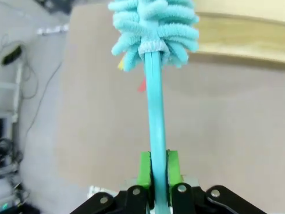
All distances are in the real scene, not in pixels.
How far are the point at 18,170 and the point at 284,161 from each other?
2.251 meters

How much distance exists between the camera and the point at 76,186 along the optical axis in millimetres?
1643

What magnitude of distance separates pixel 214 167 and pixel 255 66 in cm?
29.5

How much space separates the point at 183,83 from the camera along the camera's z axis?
1.853 ft

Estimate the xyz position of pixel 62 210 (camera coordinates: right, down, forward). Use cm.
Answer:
(-73.3, 94.5, 168.4)

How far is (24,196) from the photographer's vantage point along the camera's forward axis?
184.0cm

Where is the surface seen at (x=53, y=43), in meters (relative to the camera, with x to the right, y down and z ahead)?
(-0.824, -0.578, 1.772)

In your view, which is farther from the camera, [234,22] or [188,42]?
[234,22]

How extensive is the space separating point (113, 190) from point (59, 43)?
154.7 centimetres

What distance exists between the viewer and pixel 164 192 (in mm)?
125

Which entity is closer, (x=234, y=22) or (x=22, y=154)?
(x=234, y=22)

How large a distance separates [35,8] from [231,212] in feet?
7.933

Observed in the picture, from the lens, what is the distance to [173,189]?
106mm

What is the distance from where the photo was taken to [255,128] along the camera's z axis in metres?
0.506

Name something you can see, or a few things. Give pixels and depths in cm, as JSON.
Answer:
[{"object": "duster", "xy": [155, 13], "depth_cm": 11.8}]

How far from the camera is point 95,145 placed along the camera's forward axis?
640 millimetres

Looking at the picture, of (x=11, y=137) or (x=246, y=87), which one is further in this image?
(x=11, y=137)

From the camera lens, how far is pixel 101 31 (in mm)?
639
